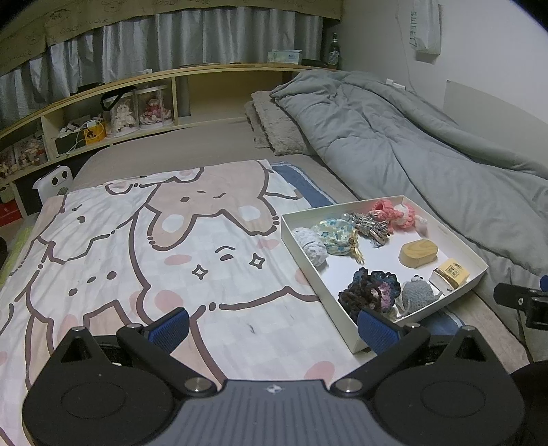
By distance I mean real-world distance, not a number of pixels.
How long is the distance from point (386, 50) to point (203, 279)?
1411 mm

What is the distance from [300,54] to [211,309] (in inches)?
54.26

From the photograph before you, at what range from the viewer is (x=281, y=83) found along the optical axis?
4.239 ft

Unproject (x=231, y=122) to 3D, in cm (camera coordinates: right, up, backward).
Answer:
(-20.3, 61.5, -112.1)

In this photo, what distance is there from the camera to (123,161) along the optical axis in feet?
2.609

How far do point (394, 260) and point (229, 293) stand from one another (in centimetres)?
29.6

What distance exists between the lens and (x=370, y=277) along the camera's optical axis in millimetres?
317

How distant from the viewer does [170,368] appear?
2.60 inches

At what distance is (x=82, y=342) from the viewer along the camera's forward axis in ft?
0.231

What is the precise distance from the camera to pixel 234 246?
46.1 cm

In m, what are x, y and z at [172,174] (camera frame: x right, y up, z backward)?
(-0.290, 0.213, -0.668)

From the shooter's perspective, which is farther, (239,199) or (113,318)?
(239,199)

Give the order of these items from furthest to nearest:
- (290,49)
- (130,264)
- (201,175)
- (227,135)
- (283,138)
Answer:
(290,49)
(227,135)
(283,138)
(201,175)
(130,264)

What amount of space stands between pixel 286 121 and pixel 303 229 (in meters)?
0.634

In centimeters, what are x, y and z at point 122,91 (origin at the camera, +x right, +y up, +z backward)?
(-71.7, 74.8, -87.7)

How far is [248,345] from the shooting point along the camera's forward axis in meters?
0.306

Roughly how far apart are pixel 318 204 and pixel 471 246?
13.79 inches

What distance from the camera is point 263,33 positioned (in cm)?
109.0

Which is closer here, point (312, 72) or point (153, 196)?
point (153, 196)

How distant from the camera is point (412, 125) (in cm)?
73.0

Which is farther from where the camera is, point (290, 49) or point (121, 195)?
point (290, 49)

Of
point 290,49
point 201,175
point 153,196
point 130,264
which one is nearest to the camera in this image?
point 130,264

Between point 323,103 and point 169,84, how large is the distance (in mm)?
719
